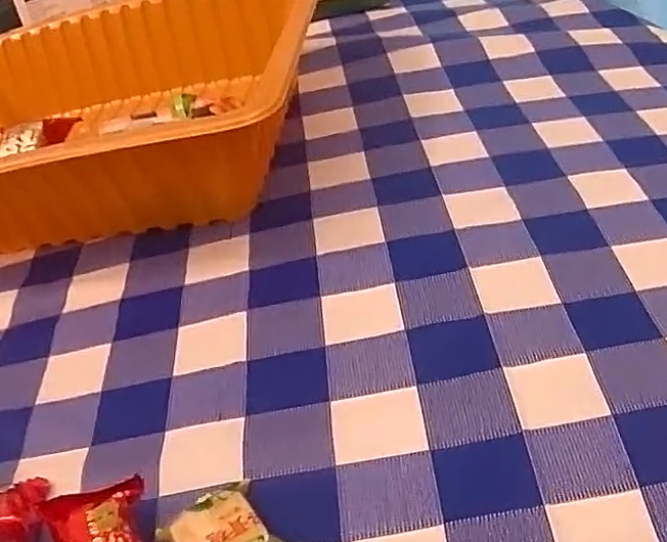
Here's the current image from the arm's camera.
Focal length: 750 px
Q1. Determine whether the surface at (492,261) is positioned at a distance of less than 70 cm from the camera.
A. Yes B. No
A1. A. Yes

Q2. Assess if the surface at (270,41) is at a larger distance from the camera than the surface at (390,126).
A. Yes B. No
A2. A. Yes

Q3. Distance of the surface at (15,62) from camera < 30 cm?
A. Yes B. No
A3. B. No

